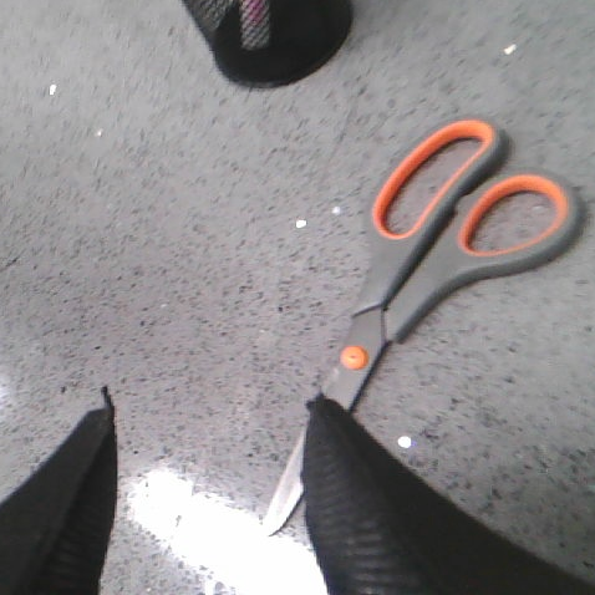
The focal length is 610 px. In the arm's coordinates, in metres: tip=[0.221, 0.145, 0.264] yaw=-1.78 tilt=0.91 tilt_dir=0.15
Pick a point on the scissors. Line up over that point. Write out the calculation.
Scissors: at (426, 262)
Spot straight below the gripper: (379, 518)
Offset right in the picture ≈ 0.037 m
Offset up in the picture ≈ 0.098 m
Picture right, in the arm's axes = (cos(yaw), sin(yaw)) = (cos(-1.78), sin(-1.78)) = (-0.208, -0.978)
Picture up, in the arm's axes = (-sin(yaw), cos(yaw)) = (0.978, -0.208)
Move = offset right * picture right + offset up * picture up = 0.037 * (-0.208, -0.978) + 0.098 * (0.978, -0.208) = (0.088, -0.057) m
Target = tip + move = (0.221, 0.145) + (0.088, -0.057) = (0.309, 0.088) m
Distance to move = sqrt(0.088^2 + (-0.057)^2) = 0.105 m
Lined up to begin with (within 0.02 m)? 0.105 >= 0.02, so no
